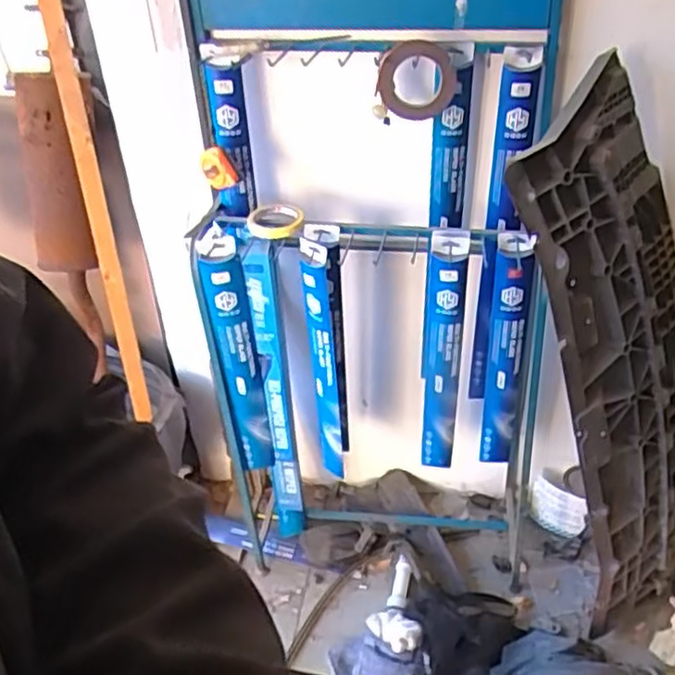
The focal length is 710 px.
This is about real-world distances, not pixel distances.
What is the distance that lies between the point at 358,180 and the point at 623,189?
1.520 feet

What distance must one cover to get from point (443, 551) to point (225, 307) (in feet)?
2.634

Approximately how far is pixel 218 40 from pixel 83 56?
15.96 inches

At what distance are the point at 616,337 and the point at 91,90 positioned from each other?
1105 millimetres

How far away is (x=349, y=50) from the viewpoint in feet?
3.593

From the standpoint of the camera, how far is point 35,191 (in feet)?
4.626

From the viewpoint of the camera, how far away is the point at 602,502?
4.310ft

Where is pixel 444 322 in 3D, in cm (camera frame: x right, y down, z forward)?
(18.8, -2.6, 123.0)

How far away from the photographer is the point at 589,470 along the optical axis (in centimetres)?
125.8

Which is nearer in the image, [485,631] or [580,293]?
[580,293]

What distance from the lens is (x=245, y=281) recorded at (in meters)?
1.211

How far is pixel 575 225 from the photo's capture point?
3.504 feet

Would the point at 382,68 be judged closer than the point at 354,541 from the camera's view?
Yes

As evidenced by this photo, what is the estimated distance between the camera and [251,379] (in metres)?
1.341

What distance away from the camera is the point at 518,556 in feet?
5.219

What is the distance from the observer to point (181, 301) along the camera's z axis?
153.3 centimetres

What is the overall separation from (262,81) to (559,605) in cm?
122.3

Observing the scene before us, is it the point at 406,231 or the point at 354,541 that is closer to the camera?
the point at 406,231

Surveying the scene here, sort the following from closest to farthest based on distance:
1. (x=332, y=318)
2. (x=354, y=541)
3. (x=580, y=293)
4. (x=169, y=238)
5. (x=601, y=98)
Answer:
(x=601, y=98), (x=580, y=293), (x=332, y=318), (x=169, y=238), (x=354, y=541)

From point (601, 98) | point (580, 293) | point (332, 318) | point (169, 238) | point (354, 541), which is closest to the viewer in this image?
point (601, 98)

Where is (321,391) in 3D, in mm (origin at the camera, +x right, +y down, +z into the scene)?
(-28, 99, 1316)

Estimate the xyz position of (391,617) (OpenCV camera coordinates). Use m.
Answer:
(0.112, 0.578, 1.475)

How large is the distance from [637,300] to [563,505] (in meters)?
0.632
